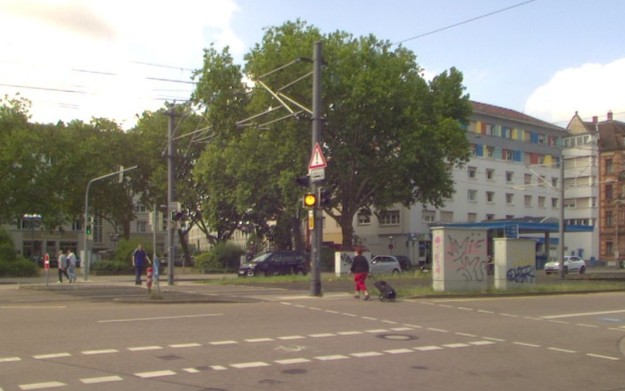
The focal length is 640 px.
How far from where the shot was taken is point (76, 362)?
8243 mm

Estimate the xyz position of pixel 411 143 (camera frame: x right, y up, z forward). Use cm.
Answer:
(749, 374, 4934)

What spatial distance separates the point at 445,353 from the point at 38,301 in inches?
459

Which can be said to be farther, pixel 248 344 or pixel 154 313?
pixel 154 313

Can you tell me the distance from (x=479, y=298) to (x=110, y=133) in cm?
5809

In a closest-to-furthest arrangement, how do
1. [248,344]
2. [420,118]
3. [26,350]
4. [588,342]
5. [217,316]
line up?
1. [26,350]
2. [248,344]
3. [588,342]
4. [217,316]
5. [420,118]

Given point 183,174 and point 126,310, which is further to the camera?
point 183,174

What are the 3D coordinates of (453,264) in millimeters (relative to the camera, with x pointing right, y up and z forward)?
(4628, -2192, 21220)

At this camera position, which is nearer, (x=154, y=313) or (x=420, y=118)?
(x=154, y=313)

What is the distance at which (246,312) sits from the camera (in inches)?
587

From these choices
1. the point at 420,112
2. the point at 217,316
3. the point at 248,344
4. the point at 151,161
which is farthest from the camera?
the point at 151,161

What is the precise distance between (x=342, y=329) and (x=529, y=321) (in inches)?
200

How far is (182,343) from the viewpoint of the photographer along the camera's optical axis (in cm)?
1023

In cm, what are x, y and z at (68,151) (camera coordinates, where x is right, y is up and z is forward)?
(-2903, 511, 7458)

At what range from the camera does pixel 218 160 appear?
5303cm

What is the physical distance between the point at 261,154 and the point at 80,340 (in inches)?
1641

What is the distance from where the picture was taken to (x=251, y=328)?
483 inches

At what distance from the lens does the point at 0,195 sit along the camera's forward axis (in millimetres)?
61166

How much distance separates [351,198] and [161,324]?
43873mm

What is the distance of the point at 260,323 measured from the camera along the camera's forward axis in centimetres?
1307

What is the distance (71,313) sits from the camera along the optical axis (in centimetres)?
1403

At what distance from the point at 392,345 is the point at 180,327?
4168mm

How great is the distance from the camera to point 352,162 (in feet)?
198
